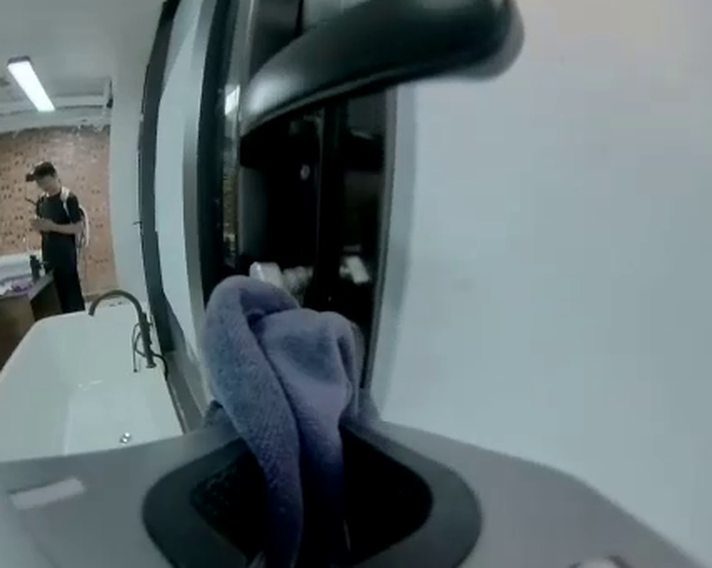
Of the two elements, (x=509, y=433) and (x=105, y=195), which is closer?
(x=509, y=433)

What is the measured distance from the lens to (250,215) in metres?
0.148

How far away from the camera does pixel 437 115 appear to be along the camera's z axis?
0.334ft

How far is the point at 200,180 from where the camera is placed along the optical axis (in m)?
0.158

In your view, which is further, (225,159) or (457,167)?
(225,159)

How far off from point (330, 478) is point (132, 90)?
2.939 m

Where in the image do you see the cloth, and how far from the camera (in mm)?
(280,393), 78 mm

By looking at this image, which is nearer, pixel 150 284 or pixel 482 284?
pixel 482 284

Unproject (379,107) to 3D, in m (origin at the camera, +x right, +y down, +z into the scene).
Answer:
(0.014, -0.086, 0.111)

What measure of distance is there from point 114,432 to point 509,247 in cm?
158.1

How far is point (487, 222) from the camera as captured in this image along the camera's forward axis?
9.7 centimetres

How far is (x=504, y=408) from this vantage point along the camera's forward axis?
9.9 centimetres

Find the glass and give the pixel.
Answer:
[617,292]

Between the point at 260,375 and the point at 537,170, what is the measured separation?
12.3 cm

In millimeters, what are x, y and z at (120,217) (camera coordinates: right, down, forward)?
(-2014, -617, 1596)

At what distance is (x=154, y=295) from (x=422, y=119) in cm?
185.6

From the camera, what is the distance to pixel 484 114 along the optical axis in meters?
0.089

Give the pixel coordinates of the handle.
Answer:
[386,34]

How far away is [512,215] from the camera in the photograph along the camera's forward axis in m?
0.091

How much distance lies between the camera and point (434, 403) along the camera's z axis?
0.406 ft
